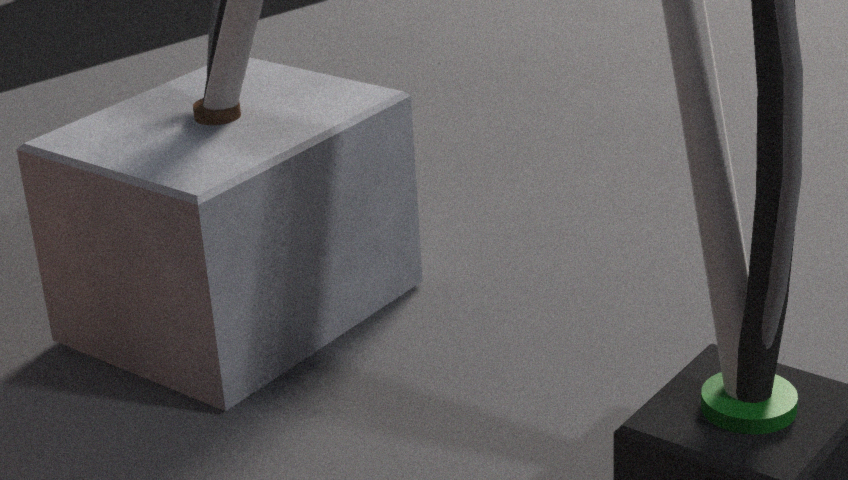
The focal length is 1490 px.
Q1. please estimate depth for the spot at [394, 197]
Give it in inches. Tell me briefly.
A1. It's about 21.6in away.

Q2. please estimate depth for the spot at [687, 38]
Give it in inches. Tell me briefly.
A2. It's about 16.8in away.

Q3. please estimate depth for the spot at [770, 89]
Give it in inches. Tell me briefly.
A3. It's about 15.9in away.

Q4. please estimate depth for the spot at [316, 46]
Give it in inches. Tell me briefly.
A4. It's about 33.2in away.

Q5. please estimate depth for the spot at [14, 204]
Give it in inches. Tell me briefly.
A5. It's about 26.3in away.

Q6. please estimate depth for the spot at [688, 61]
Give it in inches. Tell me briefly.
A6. It's about 16.8in away.

